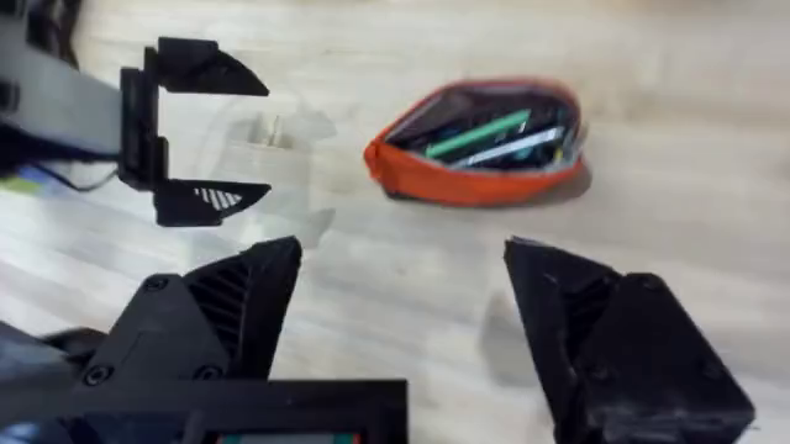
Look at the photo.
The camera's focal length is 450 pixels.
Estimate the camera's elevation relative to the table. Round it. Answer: Approx. 48 cm
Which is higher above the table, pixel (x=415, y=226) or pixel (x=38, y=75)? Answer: Pixel (x=38, y=75)
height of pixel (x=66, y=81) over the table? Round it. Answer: Approx. 28 cm
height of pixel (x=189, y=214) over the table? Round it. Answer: Approx. 17 cm
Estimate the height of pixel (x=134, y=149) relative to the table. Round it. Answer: Approx. 21 cm
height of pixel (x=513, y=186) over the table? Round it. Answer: Approx. 8 cm
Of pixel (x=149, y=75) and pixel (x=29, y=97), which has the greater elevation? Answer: Pixel (x=29, y=97)
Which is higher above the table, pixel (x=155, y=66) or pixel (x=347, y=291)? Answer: Pixel (x=155, y=66)
